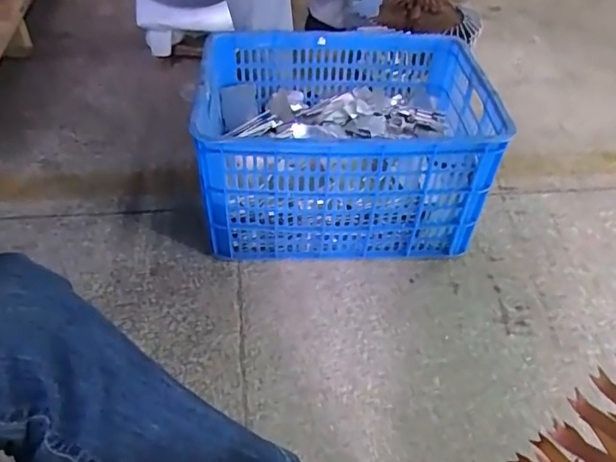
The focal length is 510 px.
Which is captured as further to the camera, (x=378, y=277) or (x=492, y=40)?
(x=492, y=40)

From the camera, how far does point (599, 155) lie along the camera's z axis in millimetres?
1208

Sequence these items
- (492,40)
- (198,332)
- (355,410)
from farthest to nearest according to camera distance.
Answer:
1. (492,40)
2. (198,332)
3. (355,410)

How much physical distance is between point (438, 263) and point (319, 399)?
0.341 meters

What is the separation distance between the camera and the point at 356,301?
33.03 inches

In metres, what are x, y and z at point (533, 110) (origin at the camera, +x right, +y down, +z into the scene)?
(0.575, -0.308, 1.312)

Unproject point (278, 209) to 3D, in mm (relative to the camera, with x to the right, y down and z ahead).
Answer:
(-48, -35, 818)

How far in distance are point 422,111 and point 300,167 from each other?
1.264 ft

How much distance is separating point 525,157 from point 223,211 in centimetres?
73.8

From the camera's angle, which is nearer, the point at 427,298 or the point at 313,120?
the point at 427,298

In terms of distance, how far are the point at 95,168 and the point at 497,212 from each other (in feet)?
2.706

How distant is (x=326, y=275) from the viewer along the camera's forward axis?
0.879 meters

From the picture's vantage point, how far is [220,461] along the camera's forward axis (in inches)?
17.14

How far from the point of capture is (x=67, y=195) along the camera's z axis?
976 millimetres

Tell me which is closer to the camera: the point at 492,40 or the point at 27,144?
the point at 27,144

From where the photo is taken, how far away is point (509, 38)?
1.574 metres

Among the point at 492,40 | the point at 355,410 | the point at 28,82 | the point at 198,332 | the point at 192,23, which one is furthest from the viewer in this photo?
the point at 492,40

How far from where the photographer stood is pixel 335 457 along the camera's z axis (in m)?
0.667

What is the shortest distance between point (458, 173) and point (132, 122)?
778mm

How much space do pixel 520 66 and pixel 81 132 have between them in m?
1.163

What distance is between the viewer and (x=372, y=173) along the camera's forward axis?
0.768 metres

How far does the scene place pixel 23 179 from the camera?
991 millimetres

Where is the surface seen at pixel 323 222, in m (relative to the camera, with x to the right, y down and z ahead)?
(0.026, -0.014, 0.842)
